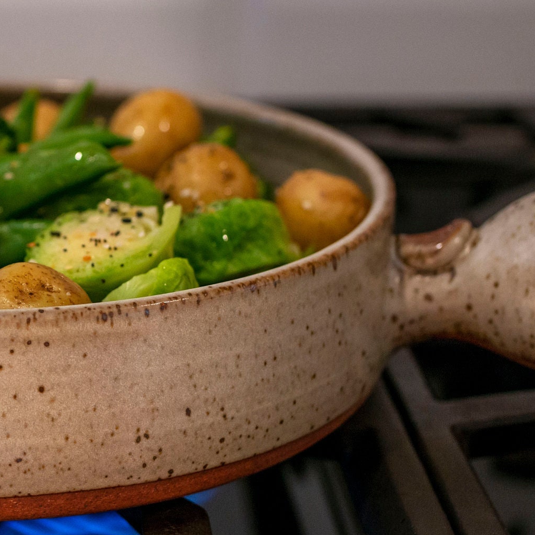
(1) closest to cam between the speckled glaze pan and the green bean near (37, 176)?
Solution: the speckled glaze pan
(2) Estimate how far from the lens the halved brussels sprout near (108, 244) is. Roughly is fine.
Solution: roughly 58 centimetres
